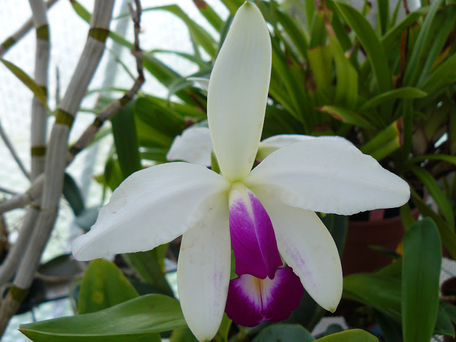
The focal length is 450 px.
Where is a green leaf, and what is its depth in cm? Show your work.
Position in the image: (126, 139)
Opposite edges: (123, 106), (129, 175)
Size in the image = sqrt((129 - 123)^2 + (175 - 106)^2) = 69 px
Physical size: about 3.7 cm
Depth = focal length * physical size / size in the image = 450 * 3.7 / 69 = 24.1 cm
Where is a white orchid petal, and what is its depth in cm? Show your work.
Position in the image: (328, 179)
Opposite edges: (253, 169), (408, 189)
Size in the image = sqrt((408 - 253)^2 + (189 - 169)^2) = 156 px
Physical size: about 5.7 cm
Depth = focal length * physical size / size in the image = 450 * 5.7 / 156 = 16.4 cm
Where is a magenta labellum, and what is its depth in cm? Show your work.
Position in the image: (252, 235)
Opposite edges: (238, 183), (263, 279)
Size in the image = sqrt((263 - 238)^2 + (279 - 183)^2) = 99 px
Physical size: about 3.6 cm
Depth = focal length * physical size / size in the image = 450 * 3.6 / 99 = 16.4 cm
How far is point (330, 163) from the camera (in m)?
0.16
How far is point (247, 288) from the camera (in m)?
0.17
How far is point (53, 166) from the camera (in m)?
0.23
